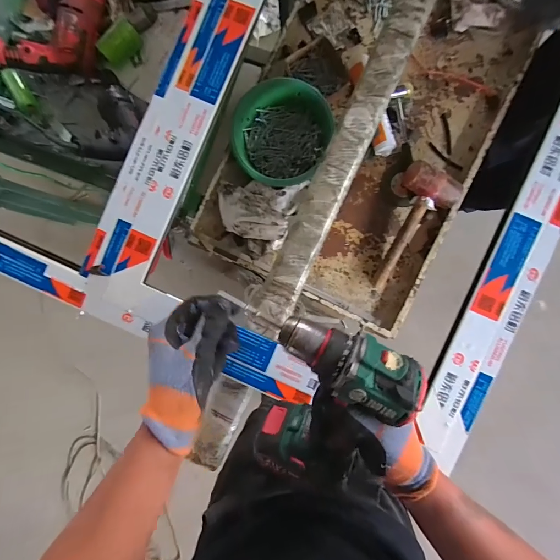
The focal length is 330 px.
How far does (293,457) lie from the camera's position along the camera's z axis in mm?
383

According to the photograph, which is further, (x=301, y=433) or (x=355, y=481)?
(x=355, y=481)

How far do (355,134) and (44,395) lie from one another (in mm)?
2439

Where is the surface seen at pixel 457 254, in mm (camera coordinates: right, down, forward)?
(626, -90, 1148)

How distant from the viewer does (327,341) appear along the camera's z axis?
296 millimetres

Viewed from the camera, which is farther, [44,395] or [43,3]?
[44,395]

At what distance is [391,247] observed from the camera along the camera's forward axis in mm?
753

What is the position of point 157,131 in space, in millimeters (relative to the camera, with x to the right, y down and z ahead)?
(-186, -226, 494)

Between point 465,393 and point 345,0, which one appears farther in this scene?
point 345,0

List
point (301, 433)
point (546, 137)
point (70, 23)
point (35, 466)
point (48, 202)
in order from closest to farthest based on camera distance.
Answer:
point (301, 433)
point (546, 137)
point (70, 23)
point (48, 202)
point (35, 466)

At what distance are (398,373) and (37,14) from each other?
3.373 ft

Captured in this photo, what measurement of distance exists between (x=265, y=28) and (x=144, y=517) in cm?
166.8

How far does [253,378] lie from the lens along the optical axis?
0.493 m

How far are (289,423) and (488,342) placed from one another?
1.042 feet

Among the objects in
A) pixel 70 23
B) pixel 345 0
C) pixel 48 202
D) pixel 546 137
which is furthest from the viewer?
pixel 48 202

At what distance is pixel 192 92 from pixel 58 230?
124.2cm

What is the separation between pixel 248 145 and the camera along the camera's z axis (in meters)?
0.764

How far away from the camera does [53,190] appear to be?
918 millimetres

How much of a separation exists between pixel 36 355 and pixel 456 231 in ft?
8.041

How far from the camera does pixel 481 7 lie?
73.7 cm

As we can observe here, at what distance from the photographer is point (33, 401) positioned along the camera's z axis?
2.052m

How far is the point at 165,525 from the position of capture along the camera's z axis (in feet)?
4.699

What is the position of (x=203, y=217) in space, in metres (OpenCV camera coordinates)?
(-0.183, -0.151, 0.782)
